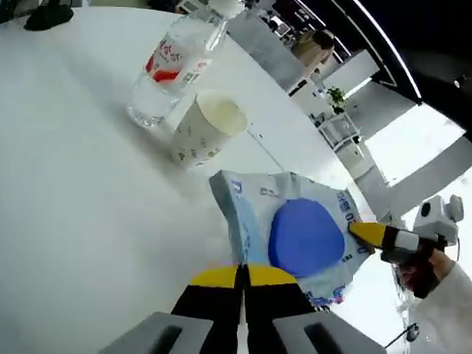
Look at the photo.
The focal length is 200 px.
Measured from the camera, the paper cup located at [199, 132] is 19 centimeters away.
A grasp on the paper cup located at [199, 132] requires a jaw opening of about 5 centimeters.
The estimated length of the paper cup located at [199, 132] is 10 centimeters.
